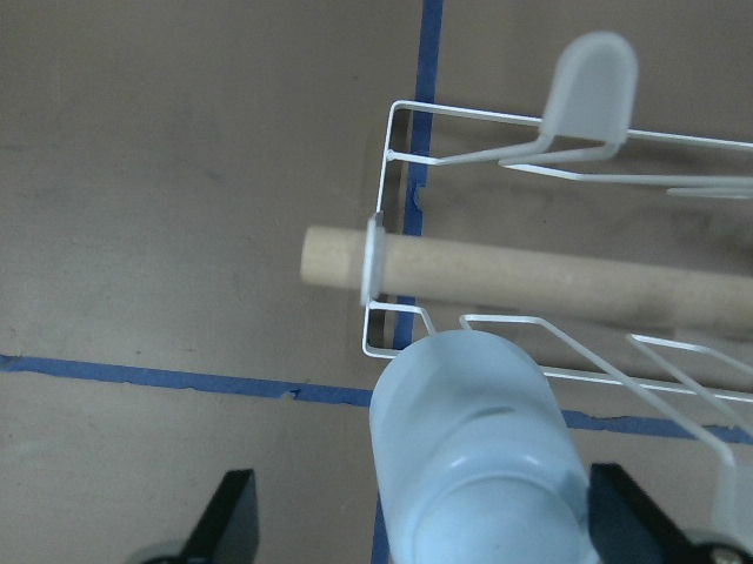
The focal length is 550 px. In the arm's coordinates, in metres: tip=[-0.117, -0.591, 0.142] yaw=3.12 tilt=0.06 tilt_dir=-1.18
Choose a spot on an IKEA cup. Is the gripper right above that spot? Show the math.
IKEA cup: at (471, 447)
Where the gripper would land: (419, 478)
Gap right in the image: about 0.014 m
Gap up in the image: about 0.013 m
Image right, in the arm's axes = (cos(yaw), sin(yaw)) = (cos(3.12), sin(3.12)) = (-1.000, 0.022)
Image up, in the arm's axes = (-sin(yaw), cos(yaw)) = (-0.022, -1.000)
Move = gap right * image right + gap up * image up = 0.014 * (-1.000, 0.022) + 0.013 * (-0.022, -1.000) = (-0.014, -0.013) m
New position = tip + move = (-0.117, -0.591) + (-0.014, -0.013) = (-0.131, -0.604) m
Distance to move = sqrt((-0.014)^2 + (-0.013)^2) = 0.019 m
Lined up (within 0.02 m)? 0.019 < 0.02, so yes
